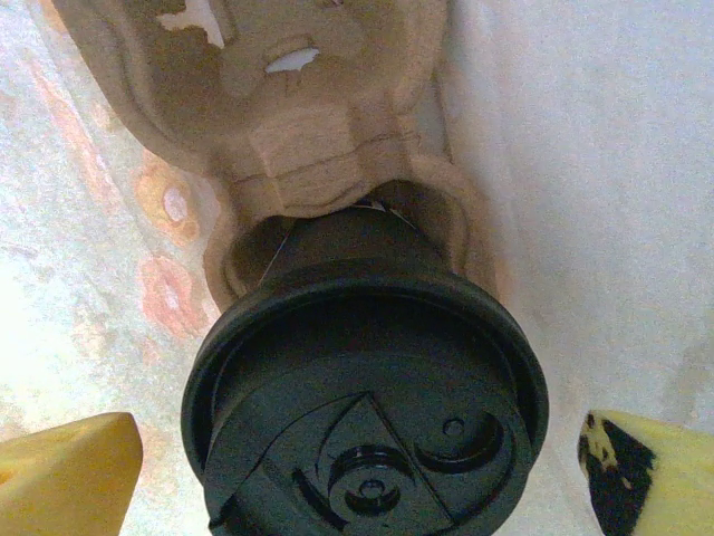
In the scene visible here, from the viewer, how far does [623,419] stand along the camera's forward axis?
0.08 metres

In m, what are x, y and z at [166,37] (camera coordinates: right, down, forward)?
(-0.060, -0.075, 0.140)

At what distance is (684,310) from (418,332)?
21.2 centimetres

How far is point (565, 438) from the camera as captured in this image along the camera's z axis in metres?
0.28

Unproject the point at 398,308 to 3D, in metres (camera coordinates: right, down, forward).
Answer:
(0.010, 0.008, 0.094)

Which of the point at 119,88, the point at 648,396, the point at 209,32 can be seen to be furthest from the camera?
the point at 648,396

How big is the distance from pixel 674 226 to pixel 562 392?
11.0 centimetres

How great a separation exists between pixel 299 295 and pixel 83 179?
0.510 ft

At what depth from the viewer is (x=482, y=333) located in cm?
9.9

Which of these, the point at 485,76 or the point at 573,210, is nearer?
the point at 485,76

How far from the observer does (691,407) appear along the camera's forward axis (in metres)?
0.26

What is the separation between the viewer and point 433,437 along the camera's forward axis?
0.09 metres

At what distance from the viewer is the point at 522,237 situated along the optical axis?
0.21 metres

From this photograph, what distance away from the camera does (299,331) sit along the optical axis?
9.1 cm

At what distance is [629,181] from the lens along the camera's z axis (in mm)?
192

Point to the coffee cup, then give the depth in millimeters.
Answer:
[363,408], 85 millimeters

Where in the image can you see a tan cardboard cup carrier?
(296, 145)

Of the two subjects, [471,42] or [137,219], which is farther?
[137,219]

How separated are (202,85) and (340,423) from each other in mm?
129
